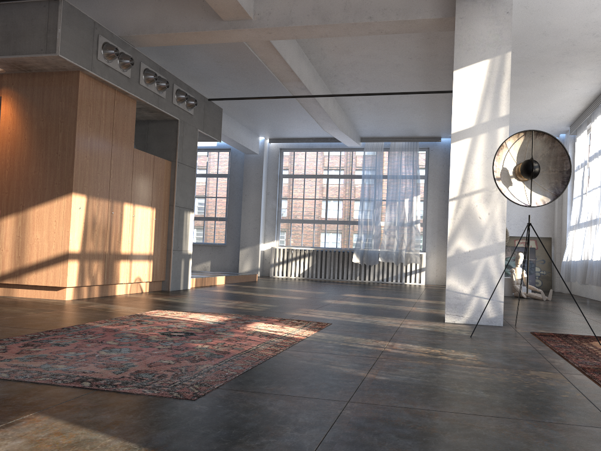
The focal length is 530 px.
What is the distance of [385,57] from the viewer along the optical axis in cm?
875

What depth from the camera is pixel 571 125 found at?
12148mm

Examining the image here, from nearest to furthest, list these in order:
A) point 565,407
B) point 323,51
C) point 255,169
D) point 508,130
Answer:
point 565,407, point 508,130, point 323,51, point 255,169

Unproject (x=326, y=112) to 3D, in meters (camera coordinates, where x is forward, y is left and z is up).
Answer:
(10.51, -0.51, 2.23)

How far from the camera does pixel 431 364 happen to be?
323 centimetres

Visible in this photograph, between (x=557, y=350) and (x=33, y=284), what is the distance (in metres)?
5.68

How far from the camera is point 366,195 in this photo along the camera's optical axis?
14.7 meters

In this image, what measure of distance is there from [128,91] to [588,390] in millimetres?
6472

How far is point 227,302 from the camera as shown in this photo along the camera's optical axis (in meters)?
6.85

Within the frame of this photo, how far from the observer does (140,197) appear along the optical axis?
7704 mm

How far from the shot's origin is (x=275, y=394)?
242 centimetres

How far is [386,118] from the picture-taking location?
12.5 metres

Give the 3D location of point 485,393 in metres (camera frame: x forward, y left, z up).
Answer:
(2.56, -0.92, -0.83)

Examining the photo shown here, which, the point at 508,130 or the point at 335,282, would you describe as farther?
the point at 335,282

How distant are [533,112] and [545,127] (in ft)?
4.68

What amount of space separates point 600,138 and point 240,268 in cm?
963

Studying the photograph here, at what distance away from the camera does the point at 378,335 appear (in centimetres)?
440

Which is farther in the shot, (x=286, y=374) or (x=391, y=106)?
(x=391, y=106)

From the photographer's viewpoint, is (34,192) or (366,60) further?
(366,60)

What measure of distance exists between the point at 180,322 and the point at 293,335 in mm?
1068

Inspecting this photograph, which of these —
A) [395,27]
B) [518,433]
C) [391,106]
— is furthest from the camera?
[391,106]

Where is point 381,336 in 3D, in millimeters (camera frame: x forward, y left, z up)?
(4338, -669, -918)

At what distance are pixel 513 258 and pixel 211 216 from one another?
8609mm
